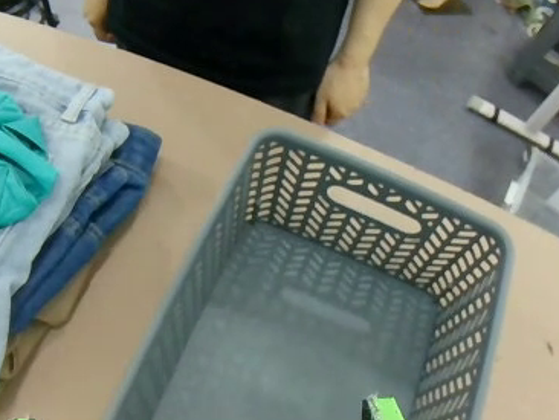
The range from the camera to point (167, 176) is 53.4 centimetres.
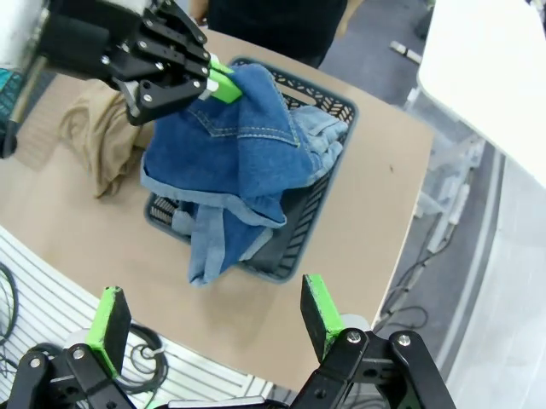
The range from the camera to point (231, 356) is 48.4 centimetres.
